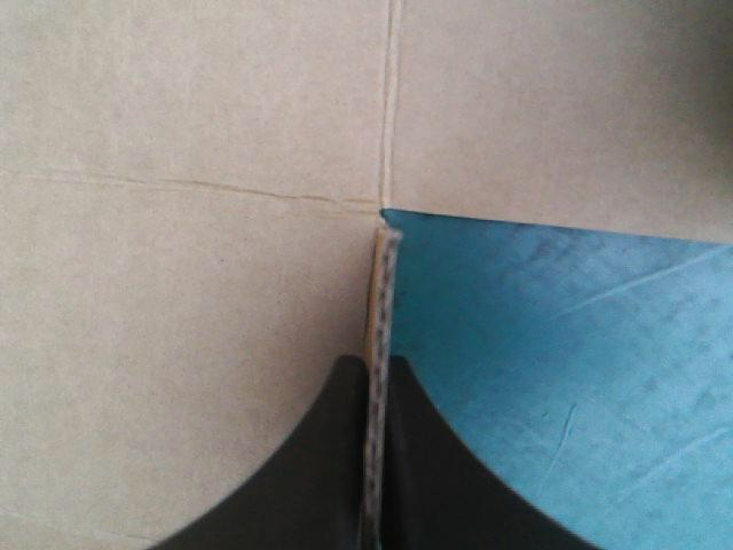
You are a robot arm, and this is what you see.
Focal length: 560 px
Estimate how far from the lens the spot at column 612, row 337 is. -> 144 millimeters
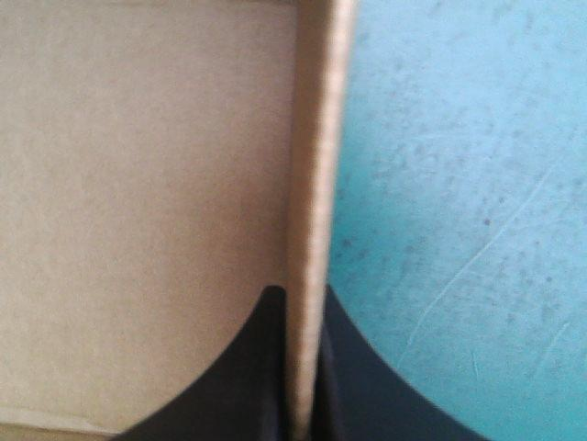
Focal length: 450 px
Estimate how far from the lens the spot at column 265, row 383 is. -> 75 millimeters
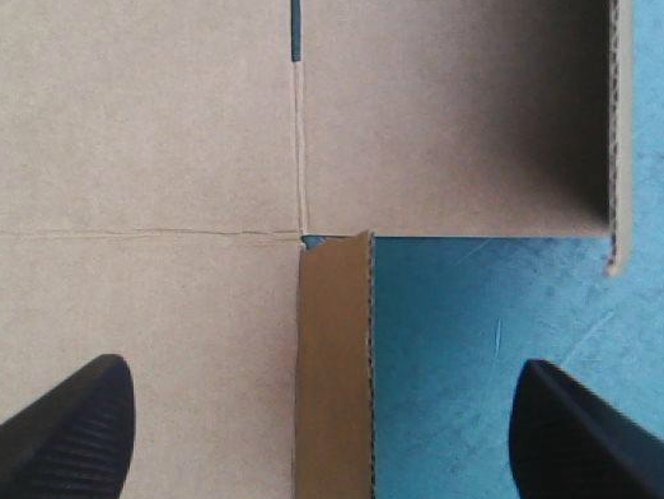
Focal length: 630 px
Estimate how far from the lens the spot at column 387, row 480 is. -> 226 millimeters
